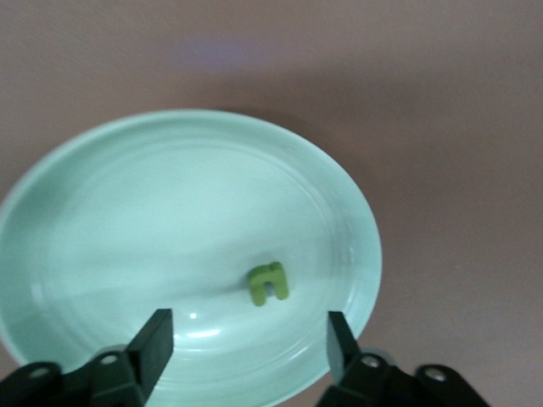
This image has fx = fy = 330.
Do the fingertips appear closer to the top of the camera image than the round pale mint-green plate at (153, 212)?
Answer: No.
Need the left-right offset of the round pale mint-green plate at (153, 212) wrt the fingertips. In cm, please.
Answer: 5.1 cm left, more or less.
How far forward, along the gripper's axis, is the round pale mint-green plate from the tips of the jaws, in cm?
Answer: Roughly 1.4 cm.
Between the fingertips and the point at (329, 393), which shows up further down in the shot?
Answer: In the shot, the point at (329, 393) appears further down.
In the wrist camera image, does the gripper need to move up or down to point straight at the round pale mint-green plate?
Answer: In the picture, up.
